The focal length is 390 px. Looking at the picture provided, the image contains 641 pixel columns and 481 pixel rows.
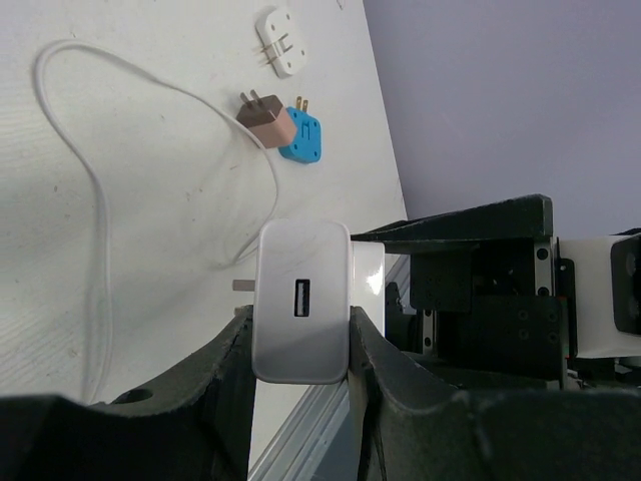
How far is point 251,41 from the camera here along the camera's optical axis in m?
0.400

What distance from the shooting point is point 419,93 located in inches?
27.69

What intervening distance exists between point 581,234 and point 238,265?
619 millimetres

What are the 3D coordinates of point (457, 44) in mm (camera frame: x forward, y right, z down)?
(640, 216, -329)

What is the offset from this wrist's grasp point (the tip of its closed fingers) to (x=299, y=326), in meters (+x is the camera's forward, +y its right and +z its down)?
(-0.028, 0.000, 0.001)

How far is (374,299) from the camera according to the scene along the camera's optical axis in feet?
0.592

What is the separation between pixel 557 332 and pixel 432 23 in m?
0.618

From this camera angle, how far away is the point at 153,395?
0.232ft

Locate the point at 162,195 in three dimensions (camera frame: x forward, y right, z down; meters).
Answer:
(0.309, -0.131, -0.038)

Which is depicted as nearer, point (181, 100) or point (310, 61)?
point (181, 100)

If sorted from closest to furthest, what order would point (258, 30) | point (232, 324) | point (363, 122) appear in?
1. point (232, 324)
2. point (258, 30)
3. point (363, 122)

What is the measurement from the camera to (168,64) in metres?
0.316

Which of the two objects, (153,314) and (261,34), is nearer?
(153,314)

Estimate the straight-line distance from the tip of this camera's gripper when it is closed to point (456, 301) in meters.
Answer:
0.121

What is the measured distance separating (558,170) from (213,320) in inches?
24.15

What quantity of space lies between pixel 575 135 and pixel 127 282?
0.675 metres

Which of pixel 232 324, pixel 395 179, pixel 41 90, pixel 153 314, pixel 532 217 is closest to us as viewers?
pixel 232 324

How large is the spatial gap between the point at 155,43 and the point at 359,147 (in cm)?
34.6

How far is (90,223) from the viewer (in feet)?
0.860

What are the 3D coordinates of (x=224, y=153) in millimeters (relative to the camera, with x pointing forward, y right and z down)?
(366, -96, -84)

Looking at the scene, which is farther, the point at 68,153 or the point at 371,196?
the point at 371,196

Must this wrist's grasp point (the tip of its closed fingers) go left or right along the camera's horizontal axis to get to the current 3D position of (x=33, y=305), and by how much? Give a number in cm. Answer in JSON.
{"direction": "left", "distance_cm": 16.9}

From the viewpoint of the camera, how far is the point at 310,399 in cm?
46.9

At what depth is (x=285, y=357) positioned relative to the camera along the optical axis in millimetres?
119

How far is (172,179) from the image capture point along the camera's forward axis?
317 millimetres

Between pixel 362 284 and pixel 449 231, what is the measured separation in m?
0.063

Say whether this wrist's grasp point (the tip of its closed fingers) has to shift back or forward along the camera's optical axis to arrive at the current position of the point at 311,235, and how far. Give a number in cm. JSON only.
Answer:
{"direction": "back", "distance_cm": 2.2}
